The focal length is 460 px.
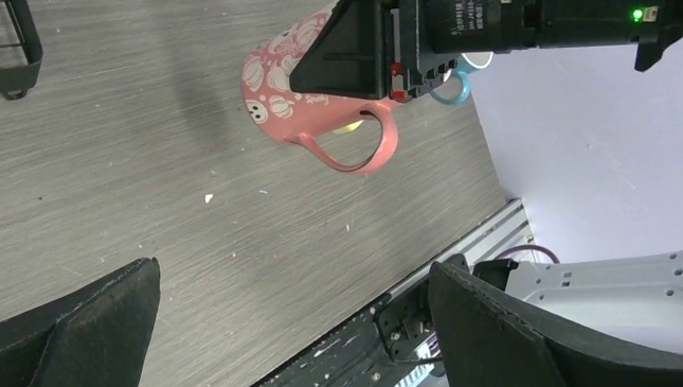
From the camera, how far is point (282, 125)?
35.7 centimetres

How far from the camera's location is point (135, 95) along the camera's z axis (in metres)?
0.42

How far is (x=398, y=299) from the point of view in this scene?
59.0cm

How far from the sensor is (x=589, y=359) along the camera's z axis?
71 mm

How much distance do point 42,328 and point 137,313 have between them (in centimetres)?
4.0

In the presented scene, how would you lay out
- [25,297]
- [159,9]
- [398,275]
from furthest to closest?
[398,275]
[159,9]
[25,297]

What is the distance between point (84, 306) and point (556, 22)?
0.23m

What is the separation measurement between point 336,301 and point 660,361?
479 mm

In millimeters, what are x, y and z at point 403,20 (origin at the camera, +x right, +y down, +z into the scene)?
(32, -91, 249)

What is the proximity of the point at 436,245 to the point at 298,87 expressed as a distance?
0.42 meters

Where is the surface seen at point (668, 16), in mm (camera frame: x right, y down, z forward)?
(140, -76, 212)

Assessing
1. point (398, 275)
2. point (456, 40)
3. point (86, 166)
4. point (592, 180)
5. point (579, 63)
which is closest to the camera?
point (456, 40)

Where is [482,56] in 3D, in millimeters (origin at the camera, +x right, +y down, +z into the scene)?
(182, -178, 624)

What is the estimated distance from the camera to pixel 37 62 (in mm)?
301

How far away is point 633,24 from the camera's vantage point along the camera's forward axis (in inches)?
8.46

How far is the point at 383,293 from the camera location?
1.937 ft

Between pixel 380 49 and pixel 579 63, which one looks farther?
pixel 579 63

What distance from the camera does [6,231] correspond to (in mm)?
333

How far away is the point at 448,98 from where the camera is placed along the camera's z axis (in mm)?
674

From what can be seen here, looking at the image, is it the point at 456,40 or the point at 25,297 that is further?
the point at 25,297

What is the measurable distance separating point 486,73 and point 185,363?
64.3 cm

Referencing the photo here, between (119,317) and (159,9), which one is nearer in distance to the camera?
(119,317)

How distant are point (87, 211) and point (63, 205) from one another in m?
0.02
